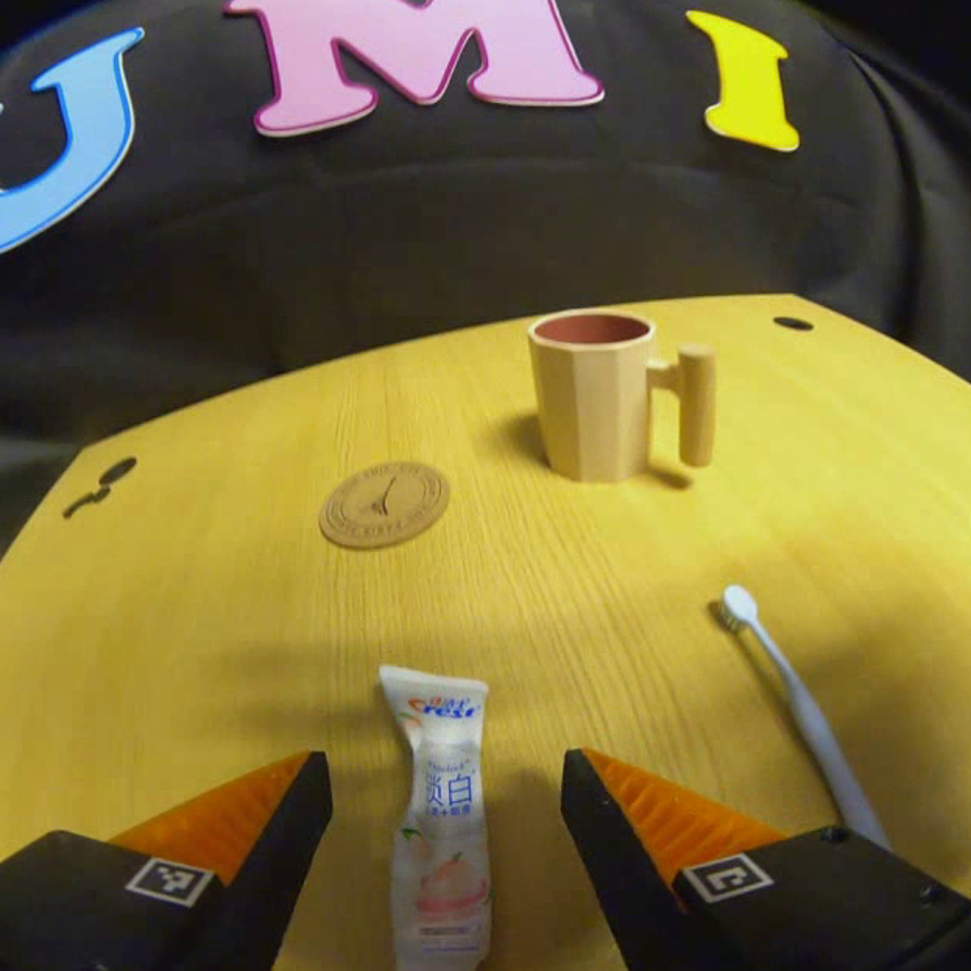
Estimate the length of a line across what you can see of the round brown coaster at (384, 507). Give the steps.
True size: about 9.5 cm
Edge pixels: (320, 527), (449, 484)
Size in the image = sqrt((449 - 320)^2 + (527 - 484)^2) = 136 px
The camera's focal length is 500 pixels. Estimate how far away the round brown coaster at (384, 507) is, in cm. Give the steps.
Distance = focal length * true size / size in the image = 500 * 9.5 / 136 = 34.9 cm
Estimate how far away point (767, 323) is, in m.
0.48
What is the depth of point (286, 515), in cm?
35.4
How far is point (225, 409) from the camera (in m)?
0.52
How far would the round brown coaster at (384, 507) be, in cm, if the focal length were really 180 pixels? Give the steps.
Distance = focal length * true size / size in the image = 180 * 9.5 / 136 = 12.6 cm
